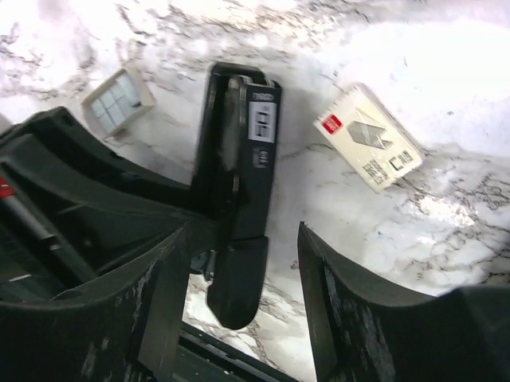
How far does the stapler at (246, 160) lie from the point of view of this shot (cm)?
15.7 centimeters
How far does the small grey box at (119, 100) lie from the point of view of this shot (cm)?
23.0 centimeters
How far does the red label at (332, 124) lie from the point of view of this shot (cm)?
17.1 centimeters
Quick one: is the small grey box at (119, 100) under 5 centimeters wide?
Yes
